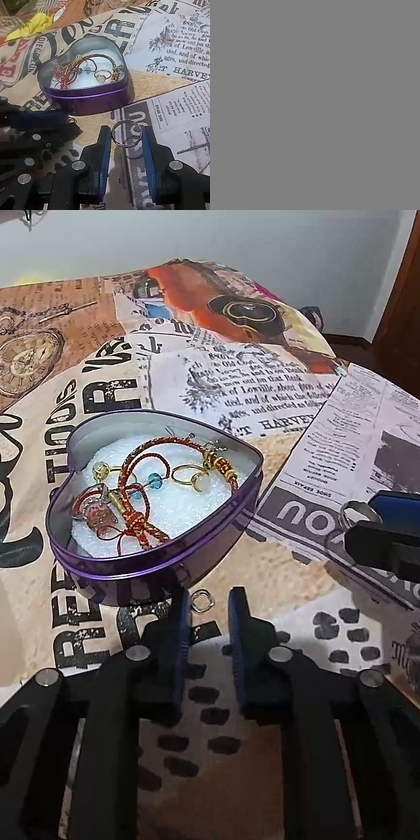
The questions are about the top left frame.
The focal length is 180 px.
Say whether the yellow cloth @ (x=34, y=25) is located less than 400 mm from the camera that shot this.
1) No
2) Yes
1) No
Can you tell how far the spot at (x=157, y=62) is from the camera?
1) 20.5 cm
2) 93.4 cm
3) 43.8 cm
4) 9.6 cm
1) 20.5 cm
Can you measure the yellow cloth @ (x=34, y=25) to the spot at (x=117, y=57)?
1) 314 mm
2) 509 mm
2) 509 mm
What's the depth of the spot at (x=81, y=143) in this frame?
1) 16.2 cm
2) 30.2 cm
1) 16.2 cm
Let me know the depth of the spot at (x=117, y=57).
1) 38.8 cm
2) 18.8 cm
2) 18.8 cm
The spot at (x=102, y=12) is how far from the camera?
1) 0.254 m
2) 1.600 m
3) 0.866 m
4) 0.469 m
4) 0.469 m
